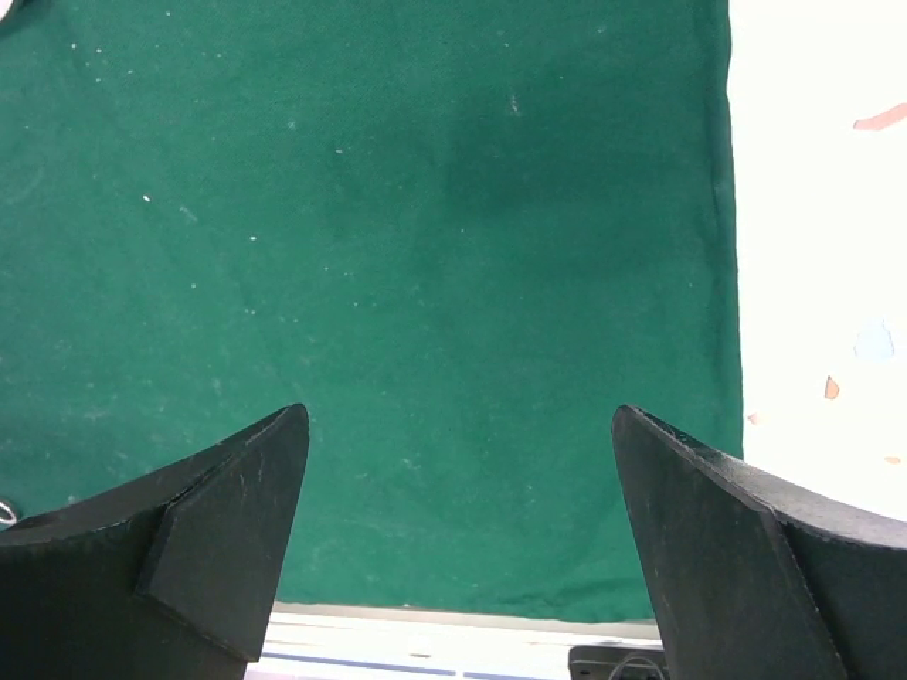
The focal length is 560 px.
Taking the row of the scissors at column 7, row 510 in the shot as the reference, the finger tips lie above it.
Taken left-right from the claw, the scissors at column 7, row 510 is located 298 millimetres left.
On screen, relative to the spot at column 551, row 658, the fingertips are higher.
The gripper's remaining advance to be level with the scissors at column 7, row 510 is 67 millimetres.
